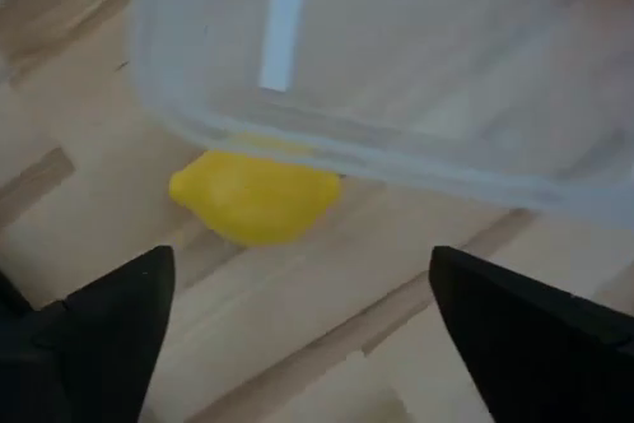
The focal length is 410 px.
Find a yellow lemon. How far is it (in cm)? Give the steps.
Pixel: (255, 196)
Opposite edges: (170, 185), (324, 214)
Size in pixels = √((324 − 170)² + (214 − 185)²) = 157 px
Actual size ≈ 6.0 cm
Distance from the camera = focal length × actual size / size in pixels = 410 × 6.0 / 157 = 15.7 cm
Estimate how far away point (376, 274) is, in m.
0.186
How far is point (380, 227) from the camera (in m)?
0.184
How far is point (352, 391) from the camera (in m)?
0.191
